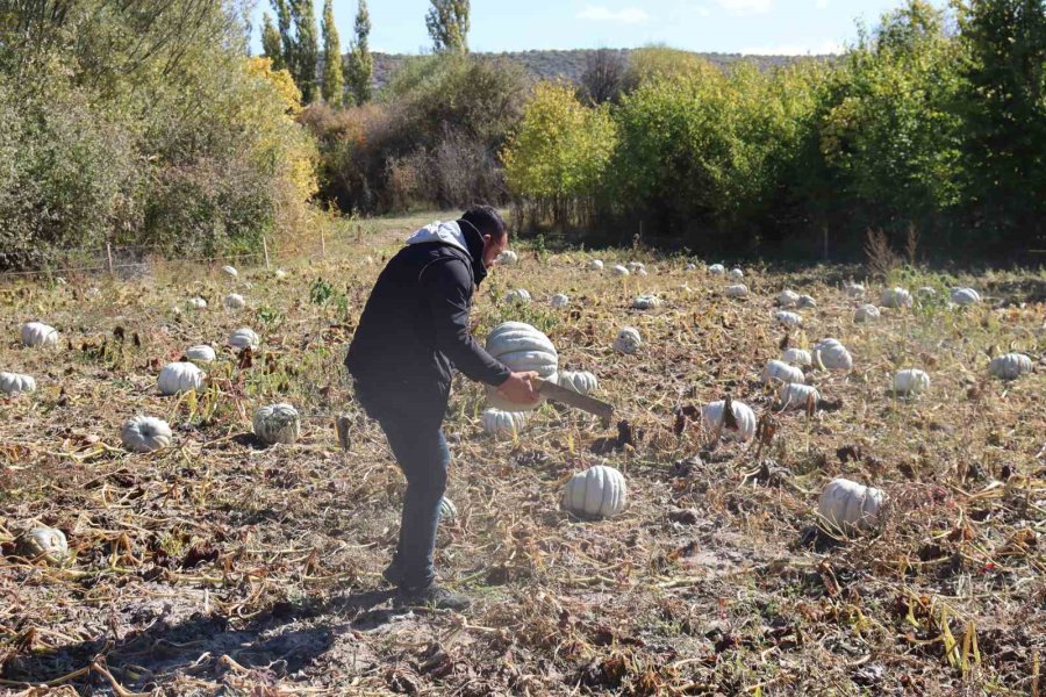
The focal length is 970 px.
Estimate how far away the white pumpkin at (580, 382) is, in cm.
652.7
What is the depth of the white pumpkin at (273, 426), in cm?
582.0
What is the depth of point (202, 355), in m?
7.686
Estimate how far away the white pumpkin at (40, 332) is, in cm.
841.4
